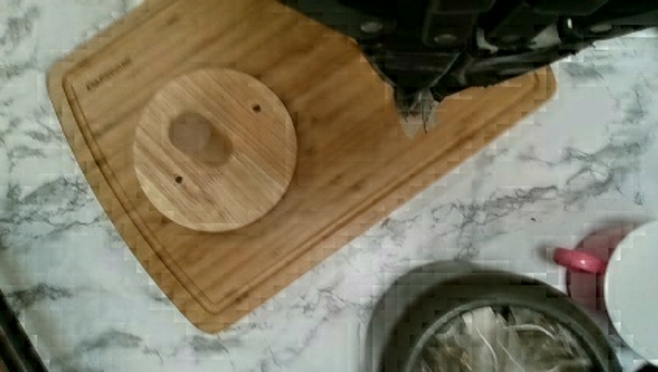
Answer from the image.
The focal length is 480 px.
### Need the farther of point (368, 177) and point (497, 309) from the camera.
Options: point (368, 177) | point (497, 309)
point (368, 177)

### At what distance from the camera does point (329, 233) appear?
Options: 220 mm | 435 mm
435 mm

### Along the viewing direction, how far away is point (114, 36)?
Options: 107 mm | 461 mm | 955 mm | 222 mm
461 mm

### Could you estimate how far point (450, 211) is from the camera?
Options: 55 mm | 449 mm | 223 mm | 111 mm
449 mm

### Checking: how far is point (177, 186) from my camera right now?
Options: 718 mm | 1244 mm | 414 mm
414 mm

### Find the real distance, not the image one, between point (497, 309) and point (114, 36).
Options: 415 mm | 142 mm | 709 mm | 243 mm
415 mm

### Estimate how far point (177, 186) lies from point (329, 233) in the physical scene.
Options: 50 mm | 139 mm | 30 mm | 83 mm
139 mm

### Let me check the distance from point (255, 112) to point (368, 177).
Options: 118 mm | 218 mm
118 mm

